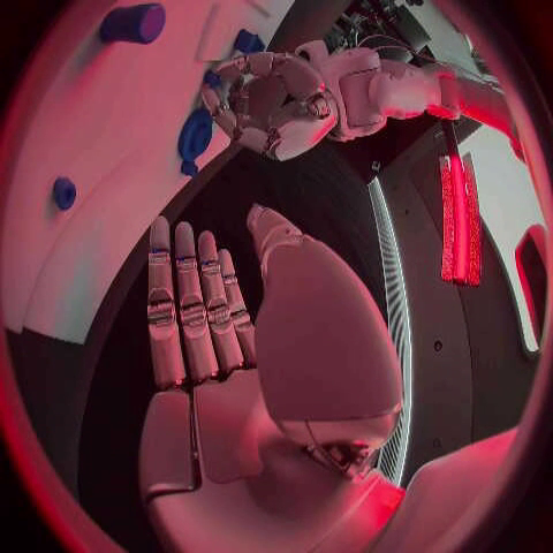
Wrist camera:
> Is the point at [180, 164] further away from the camera than the point at [201, 160]?
No.
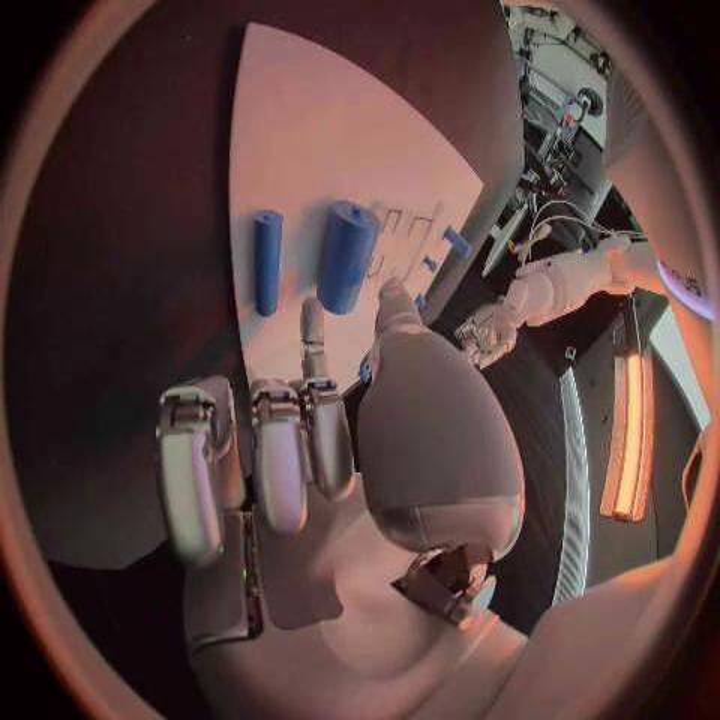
> Is the point at [242, 252] further away from the camera than the point at [348, 269]?
No.
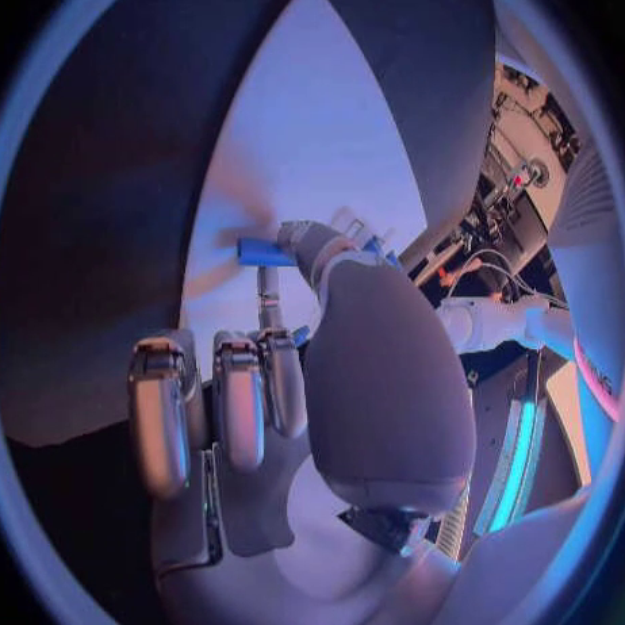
> Is the point at [411, 148] further away from the camera than the point at [317, 167]?
Yes.
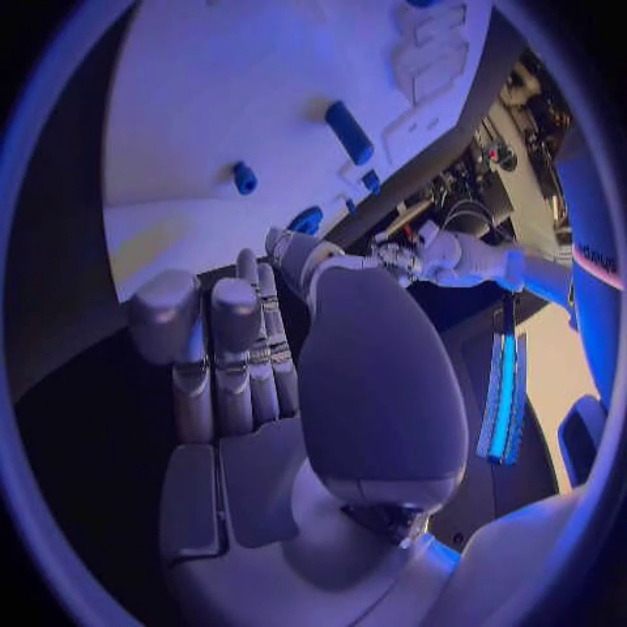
> Is the point at [259, 136] further away from the camera than the point at [440, 192]?
No.
